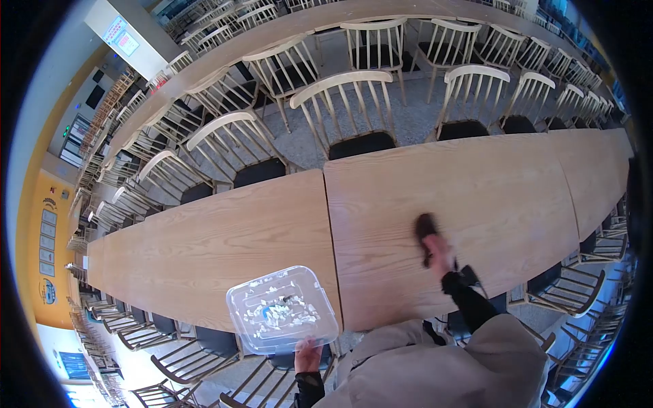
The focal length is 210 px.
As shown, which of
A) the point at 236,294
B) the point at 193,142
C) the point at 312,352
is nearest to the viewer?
the point at 312,352

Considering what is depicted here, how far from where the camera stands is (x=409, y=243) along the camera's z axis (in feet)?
2.056

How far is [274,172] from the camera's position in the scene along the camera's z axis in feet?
3.989

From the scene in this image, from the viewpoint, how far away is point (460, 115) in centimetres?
99.7

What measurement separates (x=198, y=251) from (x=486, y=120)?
5.973 feet

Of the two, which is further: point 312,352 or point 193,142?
point 193,142

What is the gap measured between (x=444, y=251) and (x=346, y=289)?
33.9 cm

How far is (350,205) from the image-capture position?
71.2cm

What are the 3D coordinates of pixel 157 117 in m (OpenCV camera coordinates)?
(-1.512, -0.791, 1.299)

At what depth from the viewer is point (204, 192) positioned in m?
1.350

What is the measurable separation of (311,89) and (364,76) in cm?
23.4

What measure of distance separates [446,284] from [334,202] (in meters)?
0.458

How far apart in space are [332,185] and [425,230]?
35.5cm

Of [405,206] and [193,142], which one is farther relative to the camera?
[193,142]

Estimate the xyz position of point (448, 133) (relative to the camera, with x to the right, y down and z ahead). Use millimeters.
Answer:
(976, -572, 1389)

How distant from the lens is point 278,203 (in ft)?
2.567

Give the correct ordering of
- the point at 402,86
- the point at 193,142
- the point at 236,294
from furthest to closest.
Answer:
the point at 402,86, the point at 193,142, the point at 236,294

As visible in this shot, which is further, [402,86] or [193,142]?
[402,86]

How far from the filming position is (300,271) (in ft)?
1.833

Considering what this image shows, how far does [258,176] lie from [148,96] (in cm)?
303.3

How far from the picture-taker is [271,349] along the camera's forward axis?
0.569 metres

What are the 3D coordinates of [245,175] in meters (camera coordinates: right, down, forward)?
(-0.515, -0.195, 1.265)

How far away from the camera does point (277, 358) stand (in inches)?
37.44
